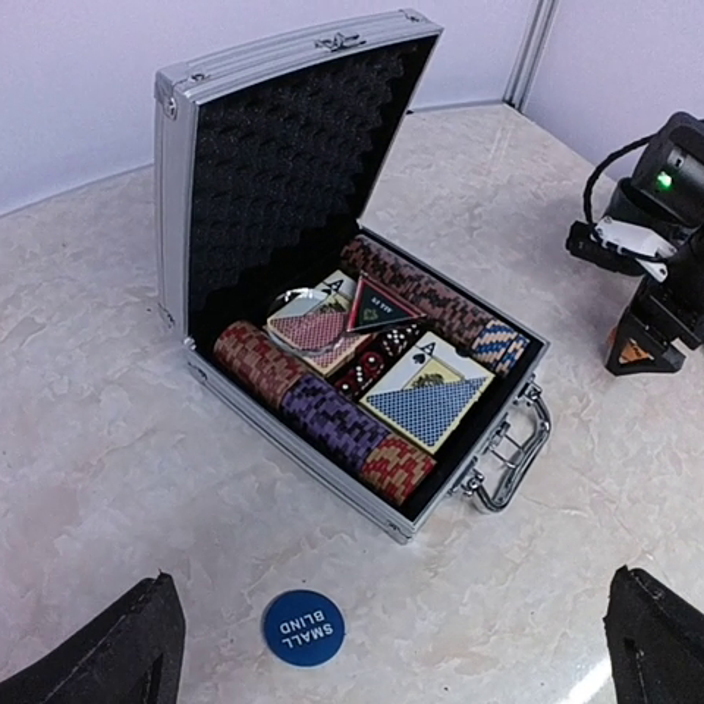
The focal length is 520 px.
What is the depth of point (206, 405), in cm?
36.7
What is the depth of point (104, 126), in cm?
49.0
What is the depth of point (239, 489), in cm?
33.2
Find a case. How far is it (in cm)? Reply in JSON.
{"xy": [277, 128], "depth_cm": 27.5}
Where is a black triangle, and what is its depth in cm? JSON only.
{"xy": [379, 308], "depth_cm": 41.1}
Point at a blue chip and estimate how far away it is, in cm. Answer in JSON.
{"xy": [304, 627], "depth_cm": 28.0}
